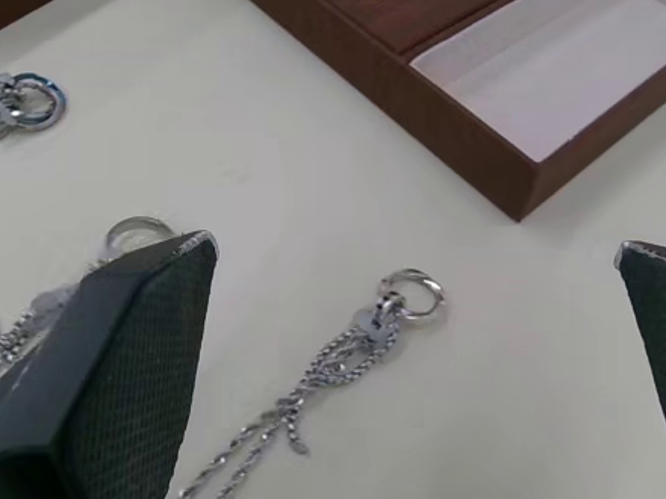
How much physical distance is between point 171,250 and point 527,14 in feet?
0.66

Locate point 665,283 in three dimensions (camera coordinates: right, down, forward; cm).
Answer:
(4.9, 0.5, 8.4)

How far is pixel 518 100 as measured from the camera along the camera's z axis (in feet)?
0.74

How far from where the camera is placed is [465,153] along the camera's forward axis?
0.645 feet

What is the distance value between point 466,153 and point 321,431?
100 millimetres

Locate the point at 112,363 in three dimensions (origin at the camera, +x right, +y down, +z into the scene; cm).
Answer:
(-2.4, 1.2, 6.6)

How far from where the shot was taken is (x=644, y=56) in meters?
0.24

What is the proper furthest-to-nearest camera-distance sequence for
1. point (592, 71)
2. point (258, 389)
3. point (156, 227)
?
point (592, 71), point (156, 227), point (258, 389)

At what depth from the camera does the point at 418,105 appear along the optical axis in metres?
0.20

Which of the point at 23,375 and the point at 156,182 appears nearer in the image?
the point at 23,375

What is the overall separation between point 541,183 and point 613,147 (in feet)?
0.17

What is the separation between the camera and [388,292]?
0.18m

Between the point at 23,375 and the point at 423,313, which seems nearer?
the point at 23,375

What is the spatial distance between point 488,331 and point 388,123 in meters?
0.09

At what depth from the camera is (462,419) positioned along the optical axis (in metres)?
0.16

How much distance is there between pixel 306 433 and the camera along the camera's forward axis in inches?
6.38

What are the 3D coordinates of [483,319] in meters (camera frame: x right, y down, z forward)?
(0.045, 0.021, 0.177)

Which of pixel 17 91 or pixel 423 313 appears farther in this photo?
pixel 17 91

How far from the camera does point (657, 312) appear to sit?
0.09 metres

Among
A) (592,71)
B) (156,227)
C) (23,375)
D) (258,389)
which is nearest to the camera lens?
(23,375)

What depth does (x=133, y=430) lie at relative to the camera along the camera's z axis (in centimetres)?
7.1

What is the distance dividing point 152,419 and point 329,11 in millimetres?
178

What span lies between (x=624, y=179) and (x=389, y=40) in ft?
0.32
